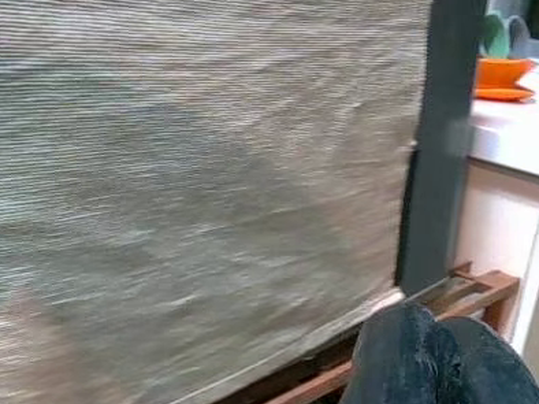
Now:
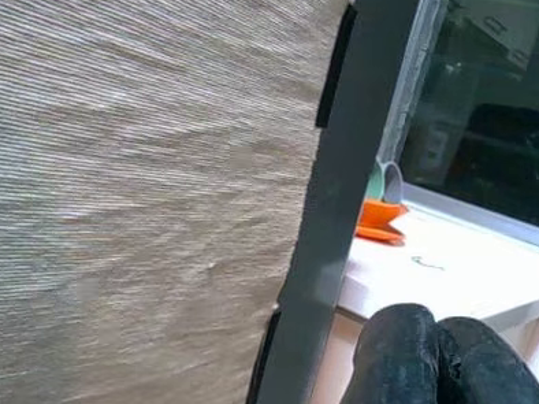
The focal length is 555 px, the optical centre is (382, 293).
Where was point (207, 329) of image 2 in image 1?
[362, 161]
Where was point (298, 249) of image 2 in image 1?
[427, 90]
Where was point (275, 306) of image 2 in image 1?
[413, 142]
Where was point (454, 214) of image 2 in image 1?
out of view
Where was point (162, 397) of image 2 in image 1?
[336, 217]
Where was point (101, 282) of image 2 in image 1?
[283, 119]
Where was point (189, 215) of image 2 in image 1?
[336, 62]
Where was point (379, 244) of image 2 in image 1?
[507, 103]
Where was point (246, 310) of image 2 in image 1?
[390, 145]
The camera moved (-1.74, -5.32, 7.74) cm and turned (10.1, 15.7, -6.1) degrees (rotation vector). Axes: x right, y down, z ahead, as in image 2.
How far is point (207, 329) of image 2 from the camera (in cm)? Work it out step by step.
Same point in image 1: (362, 161)
Lens distortion: small
With the camera's turn undone = (362, 161) rotated by (-10.1, -15.7, 6.1) degrees = (216, 248)
Disparity in y = 248 − 329 = -81 px
Pixels from centre = 248 − 293 = -45 px
Depth = (focal length × move down − pixels from centre × move ahead) / disparity = (555 × (-5.32) − (-45) × 7.74) / (-81) = (-2952.6 − (-348.3)) / (-81) = -2604.3 / (-81) = 32.2 cm
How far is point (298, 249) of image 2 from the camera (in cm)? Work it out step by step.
Same point in image 1: (427, 90)
Lens distortion: small
With the camera's turn undone = (427, 90) rotated by (-10.1, -15.7, 6.1) degrees = (291, 192)
Disparity in y = 192 − 249 = -57 px
Pixels from centre = 192 − 293 = -101 px
Depth = (focal length × move down − pixels from centre × move ahead) / disparity = (555 × (-5.32) − (-101) × 7.74) / (-57) = (-2952.6 − (-781.74)) / (-57) = -2170.86 / (-57) = 38.1 cm
